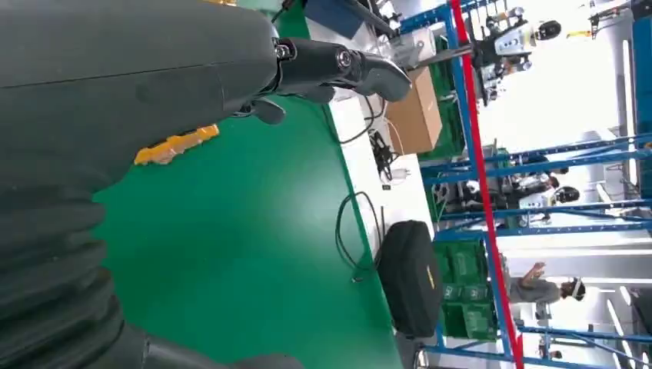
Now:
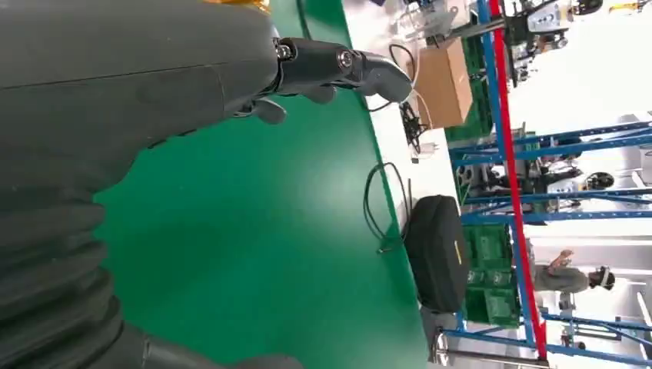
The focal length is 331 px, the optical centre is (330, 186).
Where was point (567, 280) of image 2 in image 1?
[541, 291]
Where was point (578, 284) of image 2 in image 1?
[552, 294]
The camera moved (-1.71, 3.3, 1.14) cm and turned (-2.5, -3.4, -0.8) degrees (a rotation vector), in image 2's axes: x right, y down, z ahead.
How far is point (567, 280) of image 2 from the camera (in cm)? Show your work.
In image 1: (541, 291)
Lens distortion: small
Without the rotation = (541, 291) rotated by (2.5, 3.4, 0.8) degrees = (565, 282)
Disparity in x = 565 - 567 = -2 px, too small to triangulate
Depth ~ 352.1 cm
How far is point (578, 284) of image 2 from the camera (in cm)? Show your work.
In image 1: (552, 294)
Lens distortion: small
Without the rotation = (552, 294) rotated by (2.5, 3.4, 0.8) degrees = (577, 286)
Disparity in y = 286 - 284 = 2 px, too small to triangulate
Depth ~ 347.2 cm
